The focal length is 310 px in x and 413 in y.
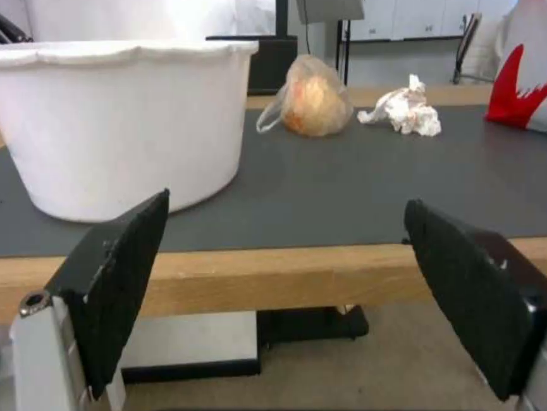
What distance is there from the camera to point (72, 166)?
0.195m

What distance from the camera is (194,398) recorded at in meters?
1.053

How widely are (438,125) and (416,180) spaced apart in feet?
0.530

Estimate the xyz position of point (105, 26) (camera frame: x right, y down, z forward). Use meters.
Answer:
(-0.426, -0.339, 0.759)

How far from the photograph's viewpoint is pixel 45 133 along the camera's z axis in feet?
0.614

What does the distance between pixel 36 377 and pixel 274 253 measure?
0.150 m

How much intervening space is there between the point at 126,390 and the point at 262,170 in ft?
3.474

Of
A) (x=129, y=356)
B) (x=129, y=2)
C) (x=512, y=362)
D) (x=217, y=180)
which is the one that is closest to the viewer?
(x=512, y=362)

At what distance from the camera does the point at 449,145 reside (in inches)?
15.07

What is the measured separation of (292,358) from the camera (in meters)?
1.182

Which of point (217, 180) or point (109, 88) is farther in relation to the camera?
point (217, 180)

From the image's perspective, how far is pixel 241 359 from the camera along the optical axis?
1.109m

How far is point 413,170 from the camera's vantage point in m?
0.318

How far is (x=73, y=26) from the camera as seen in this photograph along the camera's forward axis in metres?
0.753

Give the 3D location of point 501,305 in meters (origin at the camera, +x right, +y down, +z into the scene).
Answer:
(0.058, 0.019, 0.079)

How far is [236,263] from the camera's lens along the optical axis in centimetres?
19.2

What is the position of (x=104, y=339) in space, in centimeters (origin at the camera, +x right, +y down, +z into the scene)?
(-4.6, 2.7, 8.2)

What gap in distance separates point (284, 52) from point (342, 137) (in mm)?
329

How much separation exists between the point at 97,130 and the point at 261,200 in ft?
0.416

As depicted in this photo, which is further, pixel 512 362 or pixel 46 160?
pixel 46 160

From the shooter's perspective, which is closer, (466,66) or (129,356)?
(129,356)

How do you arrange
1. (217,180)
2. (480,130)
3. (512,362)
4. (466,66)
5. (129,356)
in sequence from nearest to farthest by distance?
(512,362)
(217,180)
(480,130)
(129,356)
(466,66)

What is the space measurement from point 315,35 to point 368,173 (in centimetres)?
269.3
